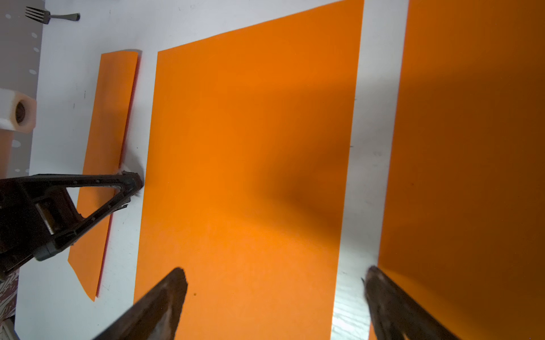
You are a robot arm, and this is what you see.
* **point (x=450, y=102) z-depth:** 0.097 meters.
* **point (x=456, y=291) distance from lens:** 0.093 meters.
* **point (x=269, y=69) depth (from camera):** 0.146 meters.
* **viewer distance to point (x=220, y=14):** 0.172 meters.
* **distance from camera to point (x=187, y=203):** 0.178 meters.
